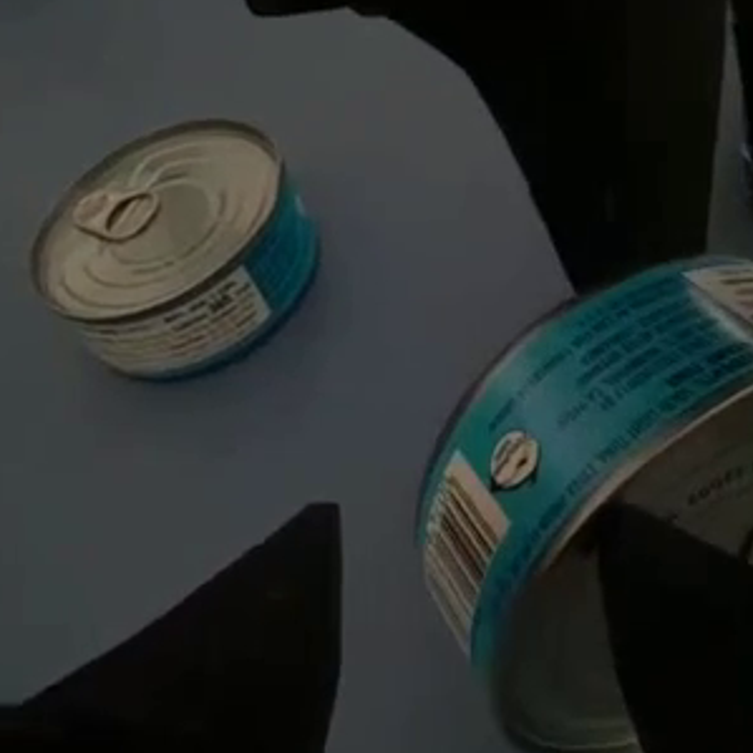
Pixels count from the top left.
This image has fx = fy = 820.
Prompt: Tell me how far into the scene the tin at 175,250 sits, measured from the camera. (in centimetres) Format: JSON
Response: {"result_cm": 23.9}

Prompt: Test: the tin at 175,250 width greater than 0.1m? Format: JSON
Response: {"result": false}

